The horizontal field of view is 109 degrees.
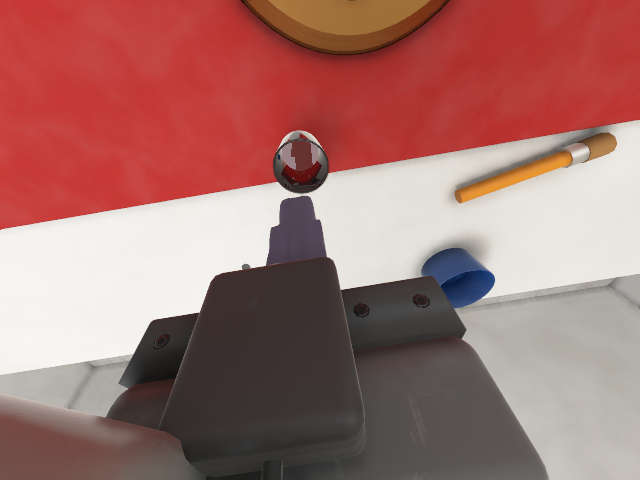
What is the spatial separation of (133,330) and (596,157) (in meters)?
0.79

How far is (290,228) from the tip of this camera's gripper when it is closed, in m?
0.04

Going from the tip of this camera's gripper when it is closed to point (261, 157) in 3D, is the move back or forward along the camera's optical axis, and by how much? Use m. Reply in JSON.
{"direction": "forward", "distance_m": 0.109}

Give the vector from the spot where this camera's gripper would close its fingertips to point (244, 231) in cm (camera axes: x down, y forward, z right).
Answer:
(0.5, 18.0, -9.7)

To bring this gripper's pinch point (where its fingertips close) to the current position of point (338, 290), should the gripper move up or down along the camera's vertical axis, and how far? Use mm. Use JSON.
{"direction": "down", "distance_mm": 28}

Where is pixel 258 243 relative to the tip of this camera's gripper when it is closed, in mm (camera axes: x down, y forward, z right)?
(23, 196, -80)

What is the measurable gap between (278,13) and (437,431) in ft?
0.85

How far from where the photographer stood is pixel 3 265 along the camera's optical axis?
0.34 metres

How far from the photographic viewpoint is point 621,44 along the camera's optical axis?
0.23m

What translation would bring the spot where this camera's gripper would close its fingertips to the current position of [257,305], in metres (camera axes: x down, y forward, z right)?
(0.031, -0.109, 0.001)

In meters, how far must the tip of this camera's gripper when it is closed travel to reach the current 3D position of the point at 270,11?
0.17

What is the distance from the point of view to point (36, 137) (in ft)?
0.77

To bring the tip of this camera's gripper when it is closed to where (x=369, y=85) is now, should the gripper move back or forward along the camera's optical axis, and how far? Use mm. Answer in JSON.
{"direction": "forward", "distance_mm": 75}

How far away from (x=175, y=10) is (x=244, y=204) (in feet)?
0.61

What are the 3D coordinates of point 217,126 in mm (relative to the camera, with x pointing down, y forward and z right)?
(-120, 242, -108)

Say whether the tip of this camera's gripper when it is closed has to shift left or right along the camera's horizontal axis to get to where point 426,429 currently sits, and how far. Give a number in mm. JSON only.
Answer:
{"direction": "right", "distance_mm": 35}

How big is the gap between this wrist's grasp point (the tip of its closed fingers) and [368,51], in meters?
0.17

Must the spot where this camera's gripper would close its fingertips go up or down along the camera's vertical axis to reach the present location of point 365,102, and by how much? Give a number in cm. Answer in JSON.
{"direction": "up", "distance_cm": 12.7}

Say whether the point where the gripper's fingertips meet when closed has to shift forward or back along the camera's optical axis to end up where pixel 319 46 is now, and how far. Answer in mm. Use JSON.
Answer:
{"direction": "forward", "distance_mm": 44}

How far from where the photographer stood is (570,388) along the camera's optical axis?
142.6cm
